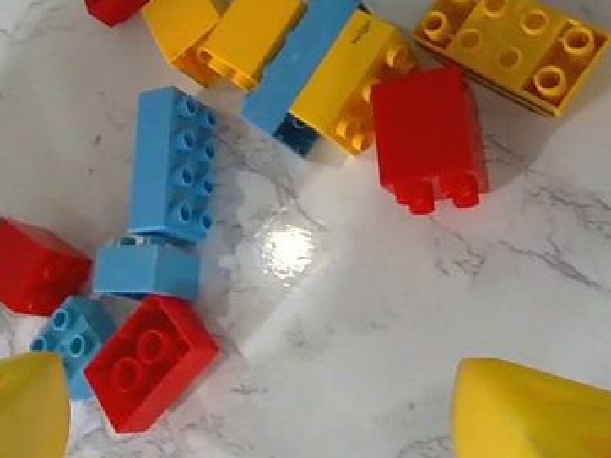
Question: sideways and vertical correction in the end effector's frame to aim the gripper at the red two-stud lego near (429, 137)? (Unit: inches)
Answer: Shift 2.2 inches to the right and 0.9 inches down.

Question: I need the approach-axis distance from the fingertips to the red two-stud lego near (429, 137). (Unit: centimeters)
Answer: That'd be 13.5 centimeters.

